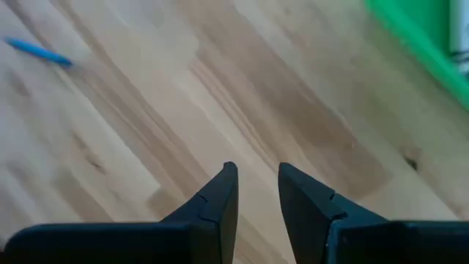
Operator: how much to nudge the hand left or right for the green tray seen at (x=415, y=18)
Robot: 9.4 centimeters to the right.
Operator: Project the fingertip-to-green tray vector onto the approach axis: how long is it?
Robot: 5.9 centimeters.
